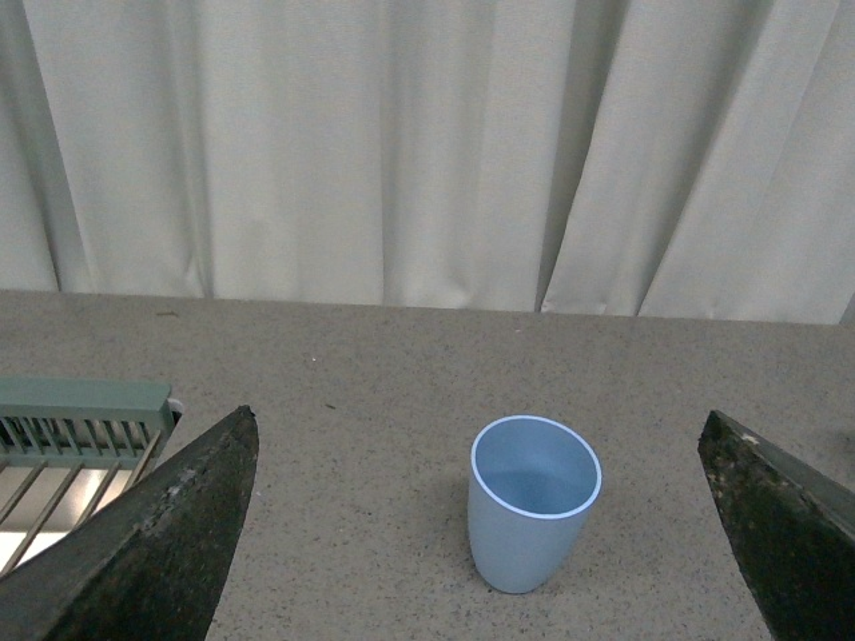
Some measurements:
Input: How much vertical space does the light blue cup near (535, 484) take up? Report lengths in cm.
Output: I'd say 10.4 centimetres.
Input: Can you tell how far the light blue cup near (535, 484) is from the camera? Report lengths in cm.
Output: Estimated at 37.3 centimetres.
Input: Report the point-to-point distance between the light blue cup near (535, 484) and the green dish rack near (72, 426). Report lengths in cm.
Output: 42.1 centimetres
